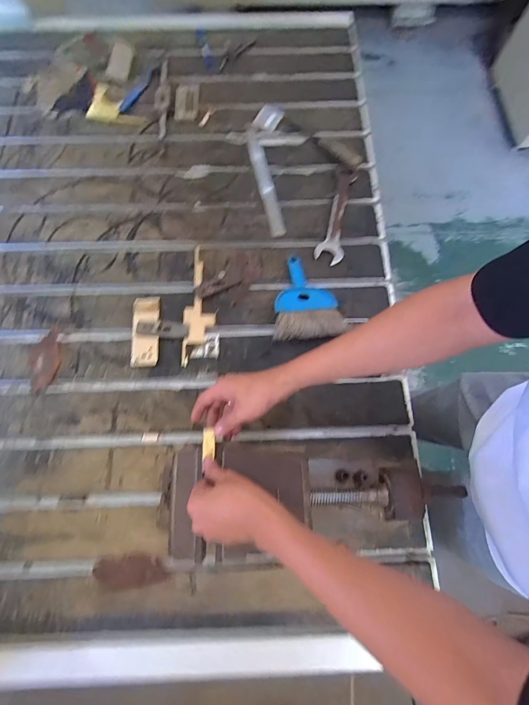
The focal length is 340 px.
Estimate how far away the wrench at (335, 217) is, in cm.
73.3
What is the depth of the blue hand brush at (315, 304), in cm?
65.6
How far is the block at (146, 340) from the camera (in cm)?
65.2
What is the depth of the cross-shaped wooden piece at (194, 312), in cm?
67.2
